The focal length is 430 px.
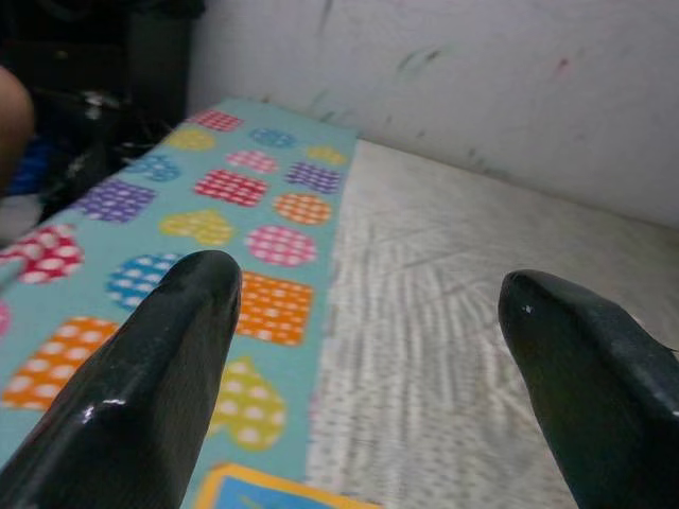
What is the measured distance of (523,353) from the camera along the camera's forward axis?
9.2cm

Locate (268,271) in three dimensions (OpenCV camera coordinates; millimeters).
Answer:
(-126, 27, 716)

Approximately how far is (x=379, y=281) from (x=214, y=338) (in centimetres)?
70.3

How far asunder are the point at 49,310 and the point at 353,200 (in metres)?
0.653

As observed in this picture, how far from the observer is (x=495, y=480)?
50.8 cm

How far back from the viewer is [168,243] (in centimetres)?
70.8

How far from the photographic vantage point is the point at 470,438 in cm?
54.9

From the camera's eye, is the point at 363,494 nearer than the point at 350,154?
Yes

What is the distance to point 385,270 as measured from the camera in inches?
32.00

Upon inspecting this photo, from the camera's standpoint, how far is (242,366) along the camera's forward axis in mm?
548

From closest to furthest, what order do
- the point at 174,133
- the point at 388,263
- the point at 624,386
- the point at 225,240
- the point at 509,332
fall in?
the point at 624,386, the point at 509,332, the point at 225,240, the point at 388,263, the point at 174,133

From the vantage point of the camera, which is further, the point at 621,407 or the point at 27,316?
the point at 27,316

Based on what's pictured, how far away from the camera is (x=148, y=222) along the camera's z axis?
73.9 centimetres

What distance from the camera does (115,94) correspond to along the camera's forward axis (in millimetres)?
1083

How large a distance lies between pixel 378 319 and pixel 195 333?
2.075 ft

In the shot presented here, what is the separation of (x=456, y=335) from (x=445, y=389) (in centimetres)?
12.8

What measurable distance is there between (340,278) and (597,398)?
0.690 metres

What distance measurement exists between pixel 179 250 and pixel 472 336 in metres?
0.504

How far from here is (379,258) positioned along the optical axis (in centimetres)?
84.6

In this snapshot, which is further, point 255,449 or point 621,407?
point 255,449

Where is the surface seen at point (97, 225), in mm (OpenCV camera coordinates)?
(-402, -50, 696)

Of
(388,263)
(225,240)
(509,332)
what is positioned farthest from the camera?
(388,263)

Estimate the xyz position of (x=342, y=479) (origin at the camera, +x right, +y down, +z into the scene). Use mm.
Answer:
(-3, 240, 462)
